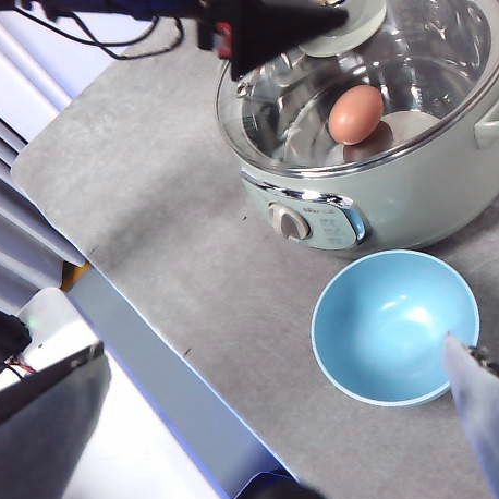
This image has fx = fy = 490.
Counting items across the picture from one side, which side, left or right, should you count from for the lid to be counted before the brown egg at (356, 111)?
Right.
With x increasing toward the image's left edge, which of the lid or the brown egg at (356, 111) has the smaller x?
The lid.
